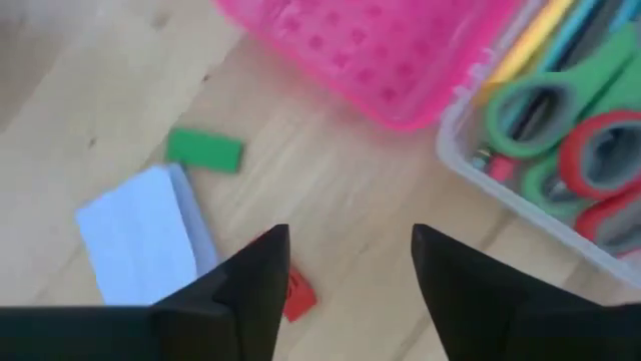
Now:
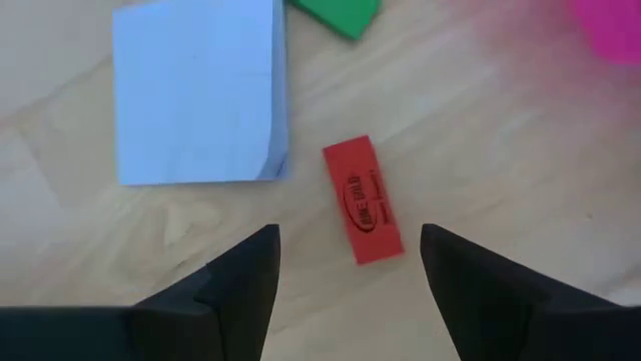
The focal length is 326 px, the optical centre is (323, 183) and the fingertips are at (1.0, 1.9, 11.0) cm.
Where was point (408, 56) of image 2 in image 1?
[274, 167]
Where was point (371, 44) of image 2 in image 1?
[248, 168]
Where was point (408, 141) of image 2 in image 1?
[296, 221]
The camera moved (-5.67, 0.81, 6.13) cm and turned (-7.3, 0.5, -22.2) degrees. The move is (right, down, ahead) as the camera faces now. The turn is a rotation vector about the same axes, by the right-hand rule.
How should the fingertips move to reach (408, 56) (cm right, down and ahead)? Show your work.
Match in image 1: (274, 167)
Lens distortion: small
With the camera's turn undone = (274, 167) rotated by (7.3, -0.5, 22.2) degrees = (288, 108)
Parallax in x = 288 − 408 = -120 px
Pixels from centre = 288 − 323 = -35 px
Depth = (focal length × move right − pixels from centre × move ahead) / parallax = (326 × (-5.67) − (-35) × 6.13) / (-120) = (-1848.42 − (-214.55)) / (-120) = -1633.87 / (-120) = 13.6 cm
Right of the camera = (x − centre x) × depth / focal length = (408 − 323) × 13.6 / 326 = 3.5 cm
Down from the camera = (y − centre y) × depth / focal length = (56 − 183) × 13.6 / 326 = -5.3 cm
From the fingertips = (right, down, depth) − fingertips = (3.5, -5.3, 13.6) − (1.0, 1.9, 11.0) = (2.5, -7.2, 2.6) cm
Between the fingers? no
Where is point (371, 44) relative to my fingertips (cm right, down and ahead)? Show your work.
Match in image 1: (248, 168)
Lens distortion: small
With the camera's turn undone = (248, 168) rotated by (7.3, -0.5, 22.2) degrees = (263, 98)
Parallax in x = 263 − 371 = -108 px
Pixels from centre = 263 − 323 = -60 px
Depth = (focal length × move right − pixels from centre × move ahead) / parallax = (326 × (-5.67) − (-60) × 6.13) / (-108) = (-1848.42 − (-367.8)) / (-108) = -1480.62 / (-108) = 13.7 cm
Right of the camera = (x − centre x) × depth / focal length = (371 − 323) × 13.7 / 326 = 2.0 cm
Down from the camera = (y − centre y) × depth / focal length = (44 − 183) × 13.7 / 326 = -5.8 cm
From the fingertips = (right, down, depth) − fingertips = (2.0, -5.8, 13.7) − (1.0, 1.9, 11.0) = (1.0, -7.7, 2.7) cm
Between the fingers? no
